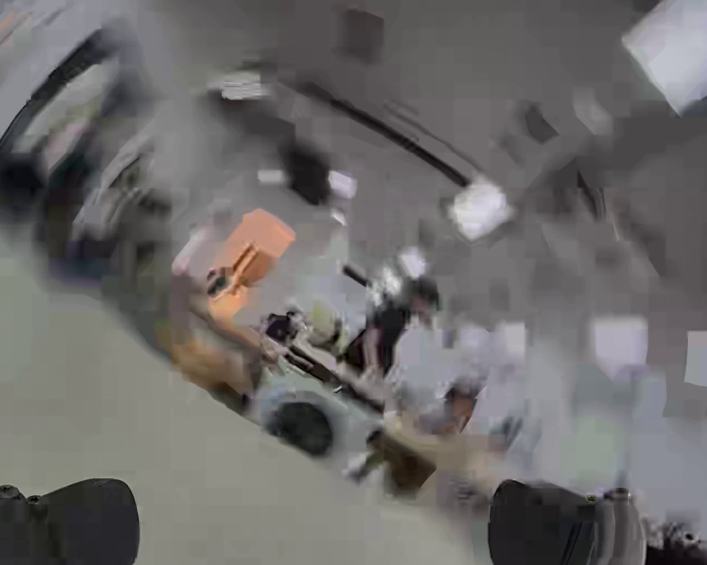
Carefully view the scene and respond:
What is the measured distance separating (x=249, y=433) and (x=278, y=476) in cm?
22.5

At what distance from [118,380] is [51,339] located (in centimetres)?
27.1

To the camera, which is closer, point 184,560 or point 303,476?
point 184,560

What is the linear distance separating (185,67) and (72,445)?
6.118 m

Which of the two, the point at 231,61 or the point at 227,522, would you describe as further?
the point at 231,61

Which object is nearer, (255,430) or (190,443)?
(190,443)

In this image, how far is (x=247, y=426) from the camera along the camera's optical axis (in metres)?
0.907

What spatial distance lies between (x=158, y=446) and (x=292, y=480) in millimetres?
361

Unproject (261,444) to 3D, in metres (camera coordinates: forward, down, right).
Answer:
(0.829, 0.485, -0.272)

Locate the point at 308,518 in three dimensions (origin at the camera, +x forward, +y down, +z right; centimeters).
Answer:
(56.1, 52.6, -8.8)

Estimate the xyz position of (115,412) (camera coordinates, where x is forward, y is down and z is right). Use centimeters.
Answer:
(56.1, 29.9, -57.1)

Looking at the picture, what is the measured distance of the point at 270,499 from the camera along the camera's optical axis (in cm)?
56.7

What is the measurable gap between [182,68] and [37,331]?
570.1 cm

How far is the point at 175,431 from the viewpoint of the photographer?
2.127 ft

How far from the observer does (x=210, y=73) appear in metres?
4.311

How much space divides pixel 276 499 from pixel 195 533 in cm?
24.8

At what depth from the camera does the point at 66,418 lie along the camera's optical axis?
422 mm

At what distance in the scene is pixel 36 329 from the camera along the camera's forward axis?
0.620 metres

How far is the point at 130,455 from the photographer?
45.7 centimetres

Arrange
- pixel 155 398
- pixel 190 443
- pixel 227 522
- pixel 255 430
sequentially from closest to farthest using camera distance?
pixel 227 522 → pixel 190 443 → pixel 155 398 → pixel 255 430

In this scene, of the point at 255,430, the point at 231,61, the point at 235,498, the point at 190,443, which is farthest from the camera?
the point at 231,61

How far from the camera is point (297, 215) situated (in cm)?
535.4

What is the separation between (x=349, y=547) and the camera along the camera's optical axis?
19.82 inches
